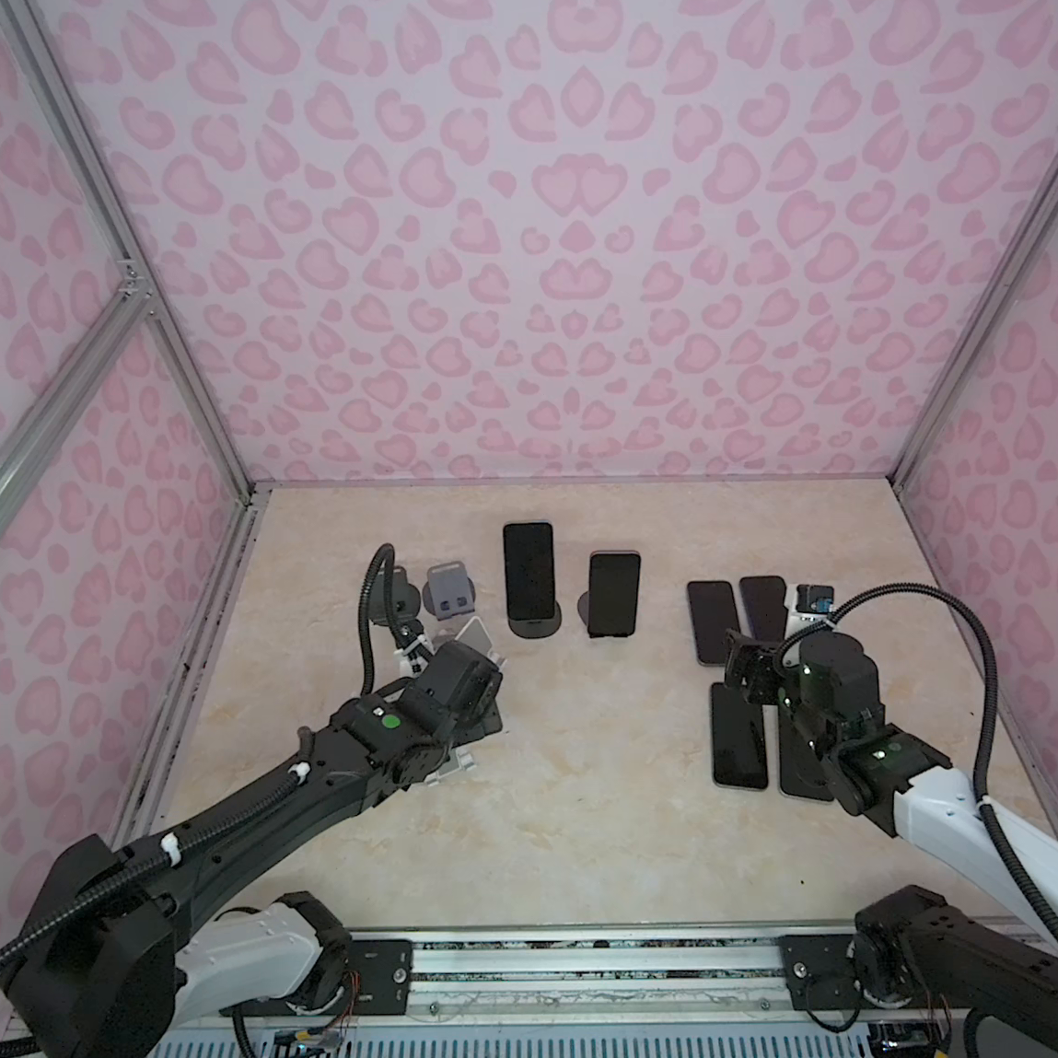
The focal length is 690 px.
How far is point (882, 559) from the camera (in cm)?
112.8
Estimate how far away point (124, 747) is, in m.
0.930
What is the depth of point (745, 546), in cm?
114.2
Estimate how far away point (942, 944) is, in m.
0.604
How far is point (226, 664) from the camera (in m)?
1.004
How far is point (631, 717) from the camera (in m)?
0.953
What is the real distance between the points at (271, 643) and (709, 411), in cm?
79.0
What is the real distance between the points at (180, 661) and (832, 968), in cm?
96.2
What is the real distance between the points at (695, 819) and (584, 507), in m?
0.543
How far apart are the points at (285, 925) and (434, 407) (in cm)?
77.1
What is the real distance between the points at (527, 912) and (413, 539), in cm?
59.4
